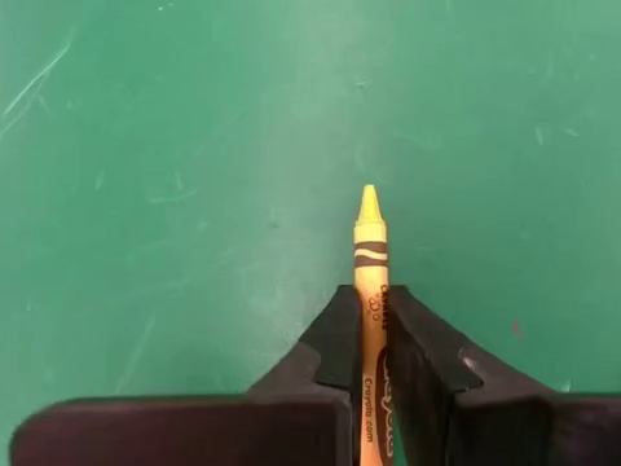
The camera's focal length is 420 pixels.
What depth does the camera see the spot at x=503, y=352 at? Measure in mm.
94
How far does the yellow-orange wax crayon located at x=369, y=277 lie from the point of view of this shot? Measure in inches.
3.8
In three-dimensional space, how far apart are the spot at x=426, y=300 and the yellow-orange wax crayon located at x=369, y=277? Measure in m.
0.015
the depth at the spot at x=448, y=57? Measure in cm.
10.1
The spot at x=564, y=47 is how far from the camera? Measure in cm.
9.8
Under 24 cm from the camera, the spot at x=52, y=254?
Yep
